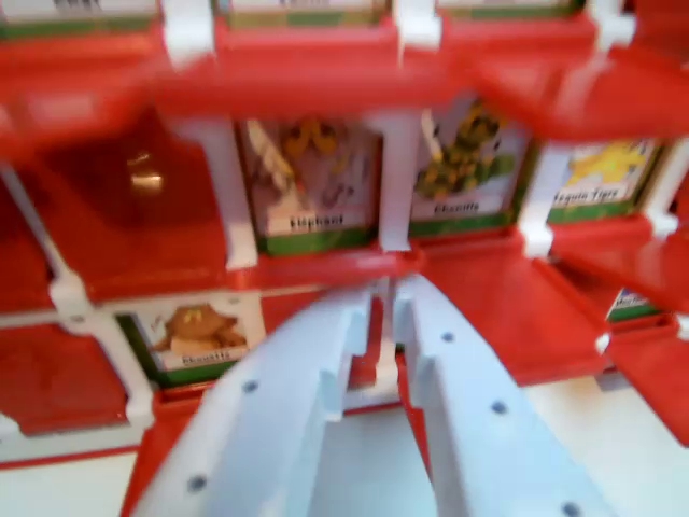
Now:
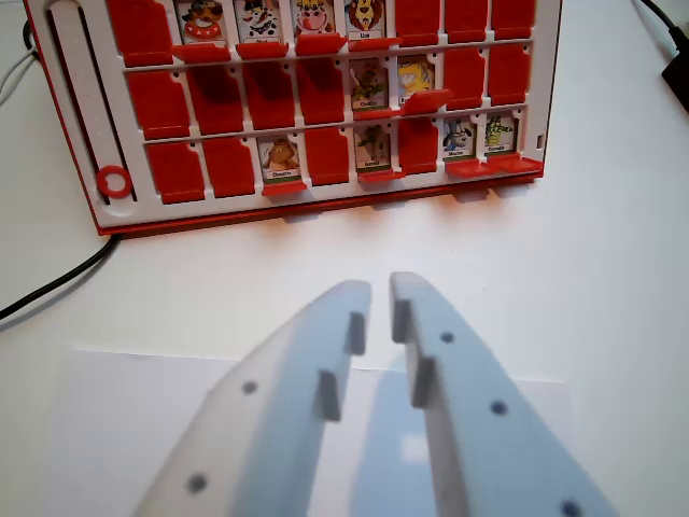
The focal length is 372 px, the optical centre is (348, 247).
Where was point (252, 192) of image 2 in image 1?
[121, 419]
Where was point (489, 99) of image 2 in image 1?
out of view
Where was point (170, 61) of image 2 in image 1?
out of view
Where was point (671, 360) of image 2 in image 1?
out of view
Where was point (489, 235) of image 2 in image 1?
[656, 464]
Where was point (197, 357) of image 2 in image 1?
out of view
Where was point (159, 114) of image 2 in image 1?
out of view
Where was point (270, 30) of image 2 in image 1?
out of view
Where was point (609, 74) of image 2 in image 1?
out of view
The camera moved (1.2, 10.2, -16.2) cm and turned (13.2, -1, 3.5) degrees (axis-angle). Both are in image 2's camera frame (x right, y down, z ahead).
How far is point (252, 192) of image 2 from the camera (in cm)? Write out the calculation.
In image 1: (121, 419)
Lens distortion: small
Corrected for the turn = (121, 419) rotated by (-13.2, 1, -3.5) degrees = (111, 551)
Disparity in y = 551 - 192 = 359 px
Pixels from centre = 551 - 247 = 304 px
Depth = (focal length · move down - pixels from centre · move ahead) / disparity = (372 · 10.2 - 304 · (-16.2)) / 359 = (3794.4 - (-4924.8)) / 359 = 8719.2 / 359 = 24.3 cm
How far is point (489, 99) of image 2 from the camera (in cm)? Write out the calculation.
In image 1: out of view, so can't triangulate
Estimated depth ≈ 24.8 cm
